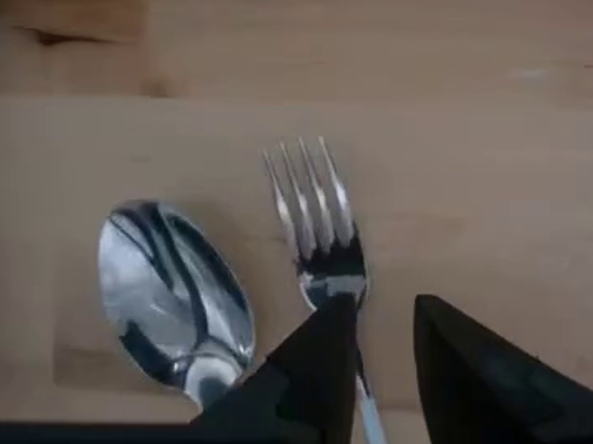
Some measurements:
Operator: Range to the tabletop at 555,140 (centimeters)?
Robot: 15.5 cm.
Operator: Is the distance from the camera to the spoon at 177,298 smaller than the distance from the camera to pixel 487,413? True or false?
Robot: False.
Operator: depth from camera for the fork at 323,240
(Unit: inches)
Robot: 6.4 in.
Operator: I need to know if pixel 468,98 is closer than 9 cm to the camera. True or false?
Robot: False.
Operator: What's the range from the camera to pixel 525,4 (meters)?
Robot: 0.154 m.
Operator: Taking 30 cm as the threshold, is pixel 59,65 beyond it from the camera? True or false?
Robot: False.
